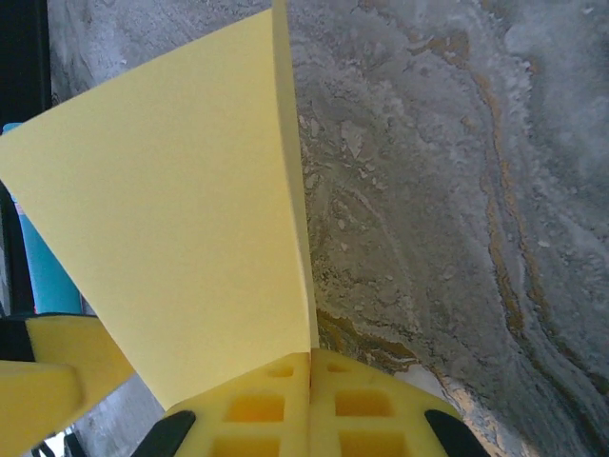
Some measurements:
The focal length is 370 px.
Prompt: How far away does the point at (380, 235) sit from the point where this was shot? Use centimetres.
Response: approx. 10.5 cm

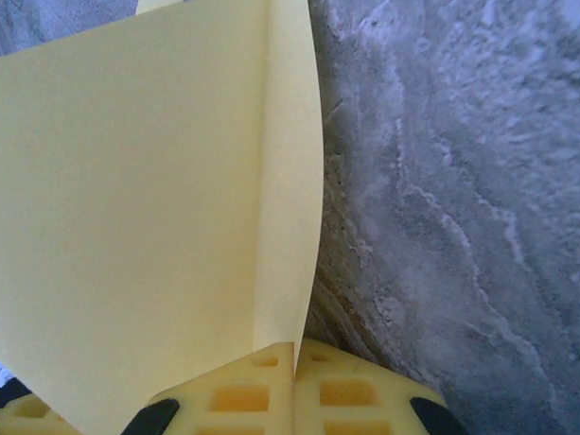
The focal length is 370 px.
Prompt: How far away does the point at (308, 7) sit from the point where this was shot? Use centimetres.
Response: approx. 7.3 cm

